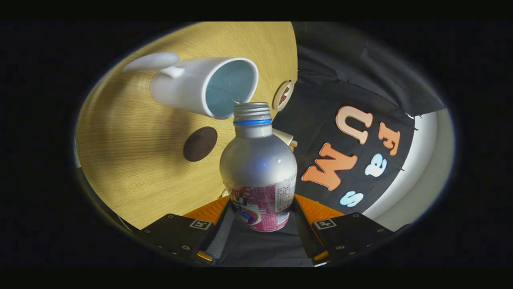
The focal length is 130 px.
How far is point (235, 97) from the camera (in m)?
0.152
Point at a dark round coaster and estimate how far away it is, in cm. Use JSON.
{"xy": [200, 143], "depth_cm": 29.1}
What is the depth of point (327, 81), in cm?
78.0
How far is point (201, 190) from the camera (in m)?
0.400
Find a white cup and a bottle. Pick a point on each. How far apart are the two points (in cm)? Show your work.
White cup: at (198, 85), depth: about 8.3 cm
Bottle: at (257, 163), depth: about 8.9 cm
Offset in the image plane: about 8.4 cm
Depth offset = 8.9 - 8.3 = 0.6 cm
Straight-line distance = sqrt(offset in the image plane^2 + depth offset^2) = sqrt(8.4^2 + 0.6^2) = 8.4 cm
